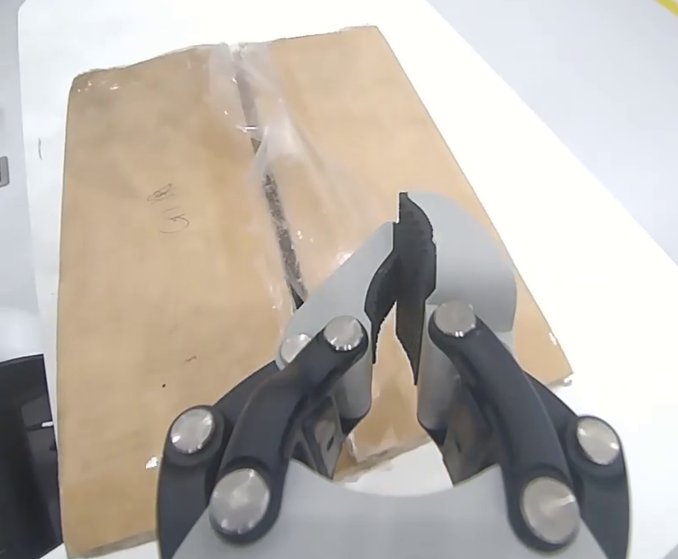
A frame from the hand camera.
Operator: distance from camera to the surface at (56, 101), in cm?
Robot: ~53.4 centimeters
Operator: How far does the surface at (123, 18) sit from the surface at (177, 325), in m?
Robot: ~0.600 meters
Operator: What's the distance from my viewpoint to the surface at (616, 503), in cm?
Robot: ~6.1 centimeters
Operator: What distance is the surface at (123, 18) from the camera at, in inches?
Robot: ~23.6 inches
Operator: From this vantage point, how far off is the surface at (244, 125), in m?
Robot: ~0.283 meters
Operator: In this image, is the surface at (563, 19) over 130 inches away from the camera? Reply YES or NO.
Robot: NO
